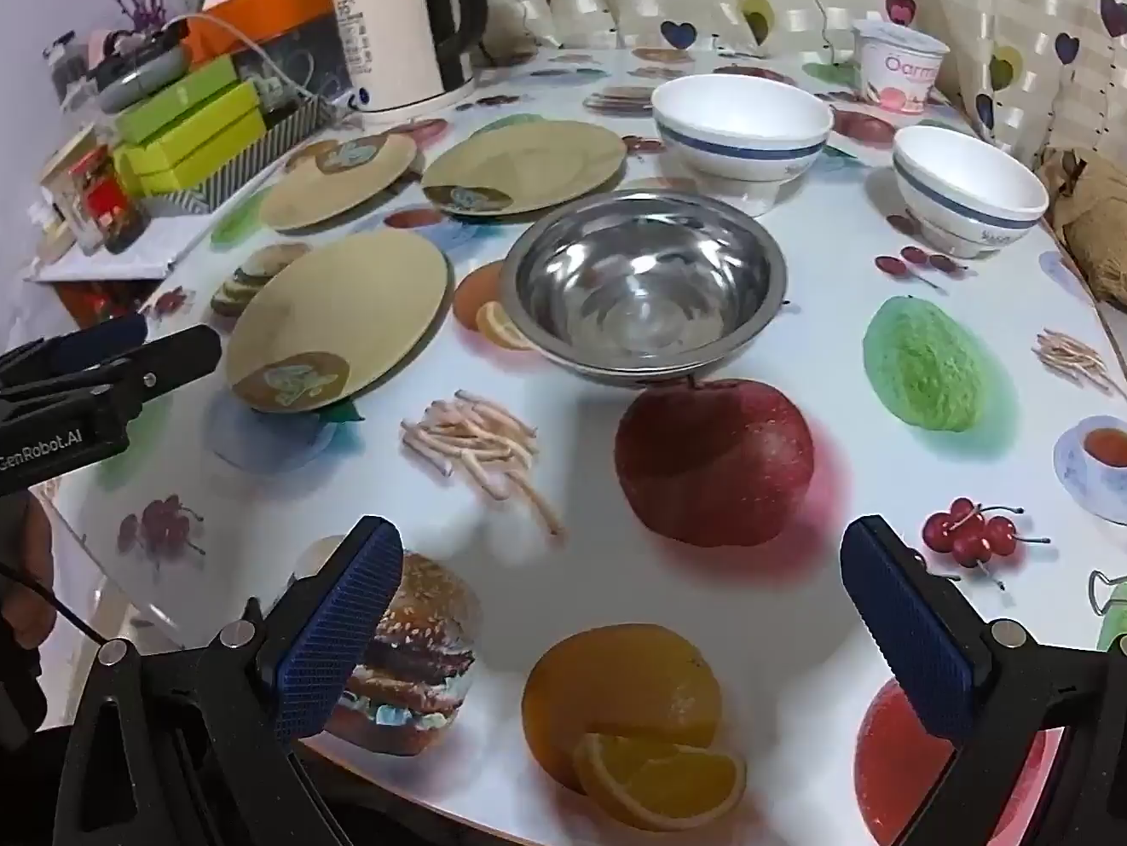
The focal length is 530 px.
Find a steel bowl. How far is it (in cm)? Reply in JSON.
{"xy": [644, 290], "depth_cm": 27.1}
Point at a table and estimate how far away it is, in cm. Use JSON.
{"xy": [789, 627], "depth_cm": 16.2}
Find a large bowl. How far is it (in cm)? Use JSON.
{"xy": [742, 136], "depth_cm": 25.3}
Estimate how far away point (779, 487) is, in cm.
19.9
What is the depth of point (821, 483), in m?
0.199
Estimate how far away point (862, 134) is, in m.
0.417
